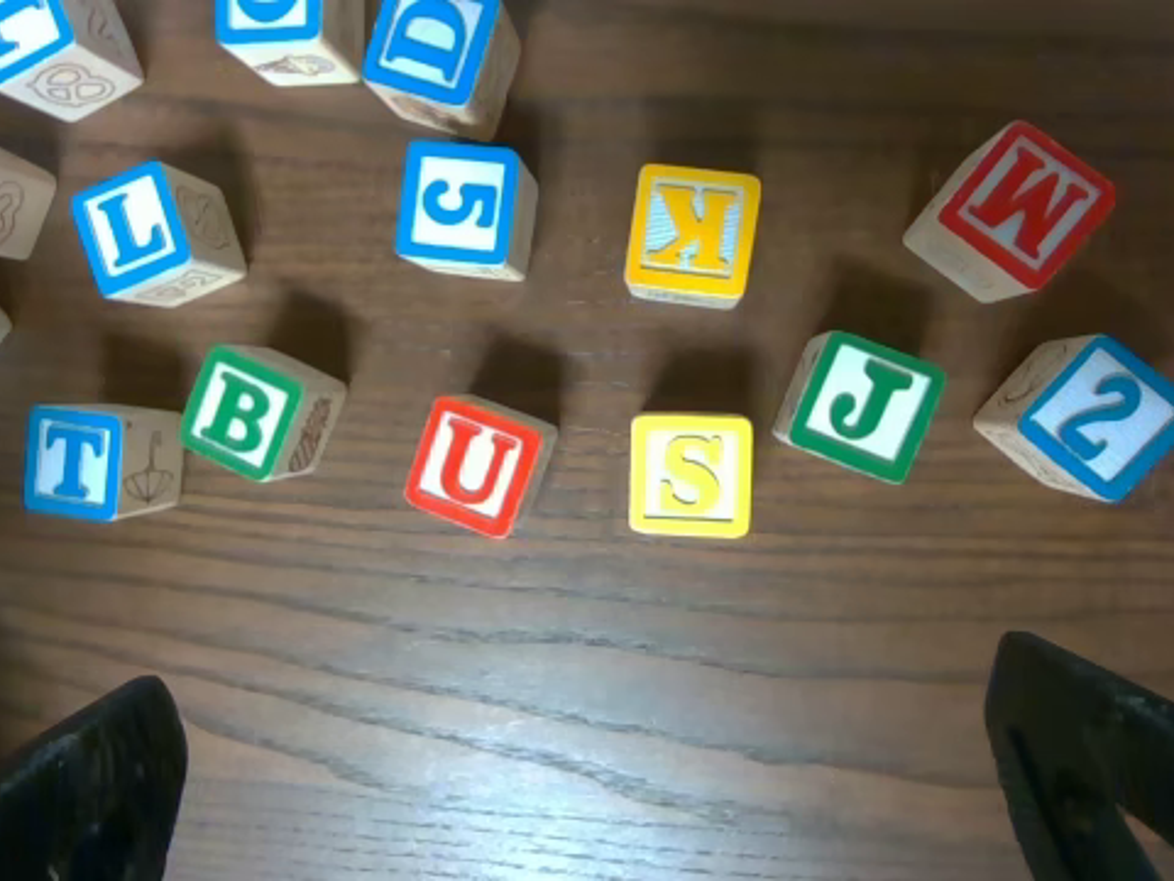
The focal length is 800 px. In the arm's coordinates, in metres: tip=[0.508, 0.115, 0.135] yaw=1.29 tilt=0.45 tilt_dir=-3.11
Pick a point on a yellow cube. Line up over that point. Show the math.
Yellow cube: pixel (690, 490)
Spot straight below the gripper: (630, 557)
Gap right in the image ~ 0.017 m
Gap up in the image ~ 0.021 m
Image right, in the arm's axes = (cos(yaw), sin(yaw)) = (cos(1.29), sin(1.29)) = (0.277, 0.961)
Image up, in the arm's axes = (-sin(yaw), cos(yaw)) = (-0.961, 0.277)
Move = gap right * image right + gap up * image up = 0.017 * (0.277, 0.961) + 0.021 * (-0.961, 0.277) = (-0.015, 0.022) m
Target = tip + move = (0.508, 0.115) + (-0.015, 0.022) = (0.493, 0.137) m
Distance to move = sqrt((-0.015)**2 + 0.022**2) = 0.027 m
Lined up to begin with (within 0.02 m)? 0.027 >= 0.02, so no
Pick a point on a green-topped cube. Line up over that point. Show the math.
Green-topped cube: pixel (864, 392)
Spot straight below the gripper: (630, 557)
Gap right in the image ~ 0.058 m
Gap up in the image ~ 0.046 m
Image right, in the arm's axes = (cos(yaw), sin(yaw)) = (cos(1.29), sin(1.29)) = (0.277, 0.961)
Image up, in the arm's axes = (-sin(yaw), cos(yaw)) = (-0.961, 0.277)
Move = gap right * image right + gap up * image up = 0.058 * (0.277, 0.961) + 0.046 * (-0.961, 0.277) = (-0.028, 0.068) m
Target = tip + move = (0.508, 0.115) + (-0.028, 0.068) = (0.480, 0.183) m
Distance to move = sqrt((-0.028)**2 + 0.068**2) = 0.074 m
Lined up to begin with (within 0.02 m)? 0.074 >= 0.02, so no
